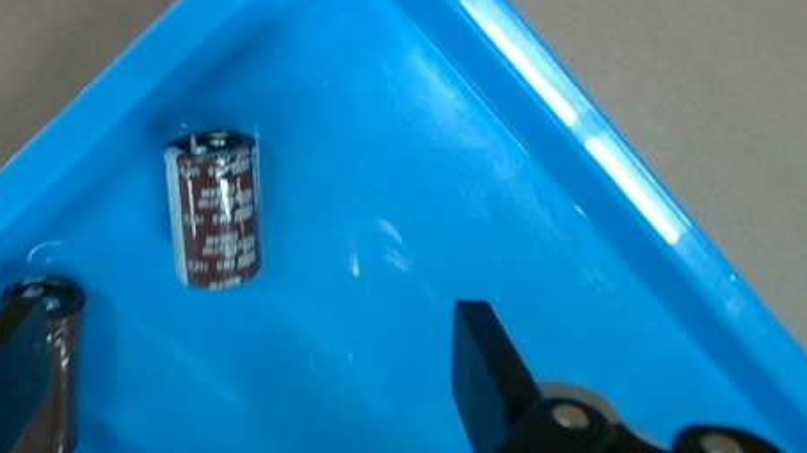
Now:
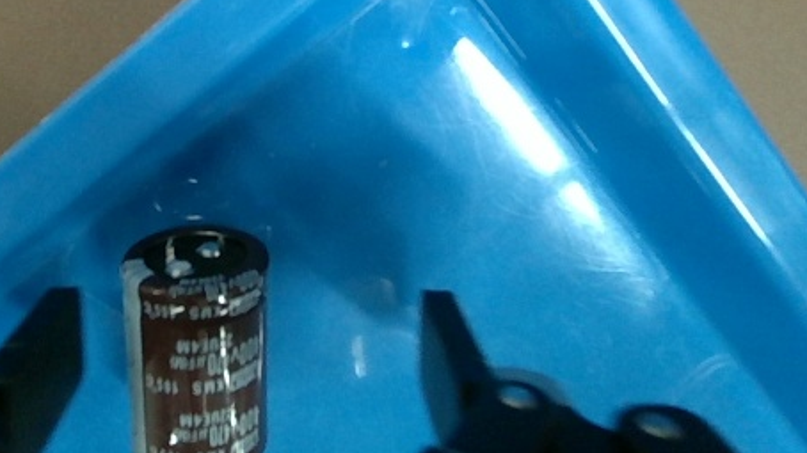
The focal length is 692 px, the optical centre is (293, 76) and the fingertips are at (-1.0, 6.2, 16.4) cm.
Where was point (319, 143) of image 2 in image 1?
[283, 71]
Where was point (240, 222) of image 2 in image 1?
[237, 127]
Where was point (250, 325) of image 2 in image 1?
[245, 181]
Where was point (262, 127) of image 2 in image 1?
[246, 62]
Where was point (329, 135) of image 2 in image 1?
[289, 66]
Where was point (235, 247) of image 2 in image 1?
[234, 140]
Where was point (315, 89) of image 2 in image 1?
[278, 36]
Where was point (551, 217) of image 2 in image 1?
[437, 113]
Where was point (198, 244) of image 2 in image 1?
[210, 139]
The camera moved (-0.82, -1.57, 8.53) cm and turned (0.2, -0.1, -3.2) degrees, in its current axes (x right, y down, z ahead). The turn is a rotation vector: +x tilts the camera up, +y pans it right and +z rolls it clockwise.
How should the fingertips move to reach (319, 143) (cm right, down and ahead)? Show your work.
Match in image 1: (283, 71)
Lens distortion: small
With the camera's turn undone = (283, 71) rotated by (-0.2, 0.1, 3.2) degrees = (284, 73)
Parallax in y = 73 − 143 = -70 px
Pixels from centre = 73 − 76 = -3 px
Depth = (focal length × move down − pixels from centre × move ahead) ÷ parallax = (692 × (-1.57) − (-3) × 8.53) ÷ (-70) = (-1086.44 − (-25.59)) ÷ (-70) = -1060.85 ÷ (-70) = 15.2 cm
Right of the camera = (x − centre x) × depth ÷ focal length = (319 − 293) × 15.2 ÷ 692 = 0.6 cm
Down from the camera = (y − centre y) × depth ÷ focal length = (143 − 76) × 15.2 ÷ 692 = 1.5 cm
From the fingertips = (right, down, depth) − fingertips = (0.6, 1.5, 15.2) − (-1.0, 6.2, 16.4) = (1.6, -4.7, -1.2) cm
Between the fingers? no
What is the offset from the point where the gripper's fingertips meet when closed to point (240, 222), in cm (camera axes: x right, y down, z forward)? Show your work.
Match in image 1: (237, 127)
Lens distortion: small
With the camera's turn undone = (237, 127) rotated by (-0.2, 0.1, 3.2) degrees = (235, 126)
Parallax in y = 126 − 222 = -96 px
Pixels from centre = 126 − 76 = 50 px
Depth = (focal length × move down − pixels from centre × move ahead) ÷ parallax = (692 × (-1.57) − 50 × 8.53) ÷ (-96) = (-1086.44 − 426.5) ÷ (-96) = -1512.94 ÷ (-96) = 15.8 cm
Right of the camera = (x − centre x) × depth ÷ focal length = (240 − 293) × 15.8 ÷ 692 = -1.2 cm
Down from the camera = (y − centre y) × depth ÷ focal length = (222 − 76) × 15.8 ÷ 692 = 3.3 cm
From the fingertips = (right, down, depth) − fingertips = (-1.2, 3.3, 15.8) − (-1.0, 6.2, 16.4) = (-0.2, -2.9, -0.6) cm
Between the fingers? no
